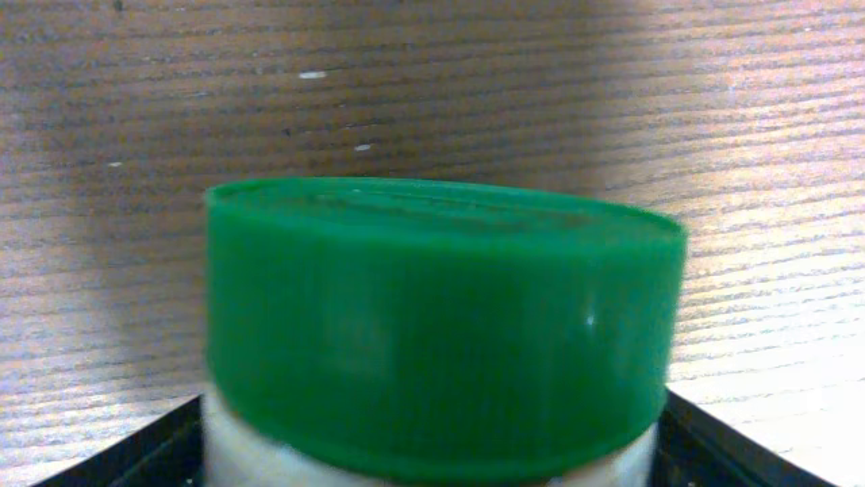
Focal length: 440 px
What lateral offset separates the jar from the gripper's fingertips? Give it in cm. right by 0.2 cm
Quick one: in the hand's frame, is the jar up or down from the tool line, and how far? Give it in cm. up by 2.3 cm
